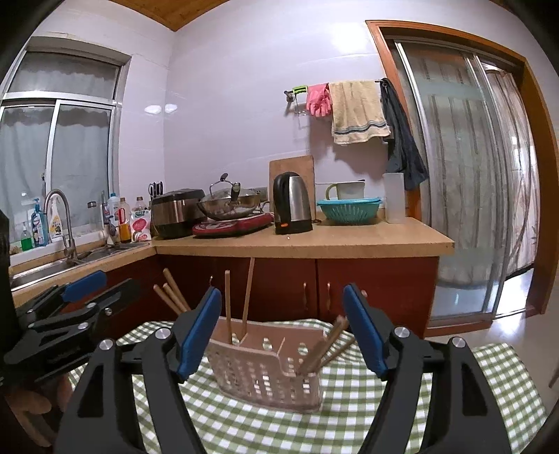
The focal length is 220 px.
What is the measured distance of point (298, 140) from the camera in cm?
112.2

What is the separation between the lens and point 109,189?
46.05 inches

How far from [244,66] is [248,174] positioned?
0.819 metres

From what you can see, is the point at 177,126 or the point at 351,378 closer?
the point at 351,378

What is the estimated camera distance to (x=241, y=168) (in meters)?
1.273

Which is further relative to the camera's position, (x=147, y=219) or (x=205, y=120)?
(x=205, y=120)

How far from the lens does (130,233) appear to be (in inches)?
40.62

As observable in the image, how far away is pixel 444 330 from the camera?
1.092 meters

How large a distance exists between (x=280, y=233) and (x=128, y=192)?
1.189m

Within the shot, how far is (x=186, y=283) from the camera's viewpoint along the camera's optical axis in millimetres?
846

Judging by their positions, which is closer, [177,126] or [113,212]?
[113,212]

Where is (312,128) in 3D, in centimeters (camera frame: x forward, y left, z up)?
(108.0, -17.3, 59.8)

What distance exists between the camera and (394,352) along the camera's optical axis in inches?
2.74

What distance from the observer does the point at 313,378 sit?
240mm

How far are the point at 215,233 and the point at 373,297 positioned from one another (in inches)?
25.42

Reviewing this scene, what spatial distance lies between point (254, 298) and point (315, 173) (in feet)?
2.436

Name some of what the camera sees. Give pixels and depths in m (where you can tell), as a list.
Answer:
- pale perforated utensil basket (265, 374): 0.253 m
- glass sliding door (471, 192)
- sink (48, 272)
- green checked tablecloth (349, 411): 0.244 m

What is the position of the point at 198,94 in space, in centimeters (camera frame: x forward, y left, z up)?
(129.2, 63.7, 108.8)
